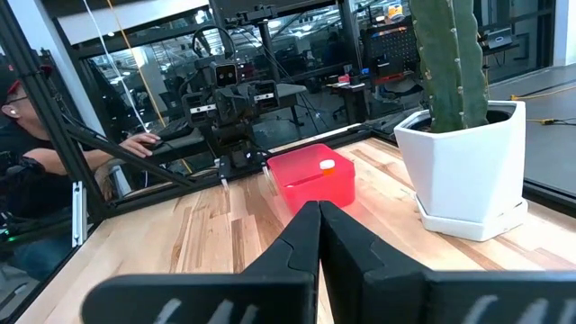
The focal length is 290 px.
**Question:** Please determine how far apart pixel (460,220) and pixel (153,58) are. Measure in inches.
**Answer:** Around 149.8 in, point to point.

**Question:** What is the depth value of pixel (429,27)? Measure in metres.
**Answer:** I'd estimate 0.317 m.

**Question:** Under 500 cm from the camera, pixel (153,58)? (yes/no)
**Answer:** Yes

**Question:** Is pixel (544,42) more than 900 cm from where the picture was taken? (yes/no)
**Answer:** No

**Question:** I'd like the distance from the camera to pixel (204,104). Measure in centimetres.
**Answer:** Maybe 56.2 cm.

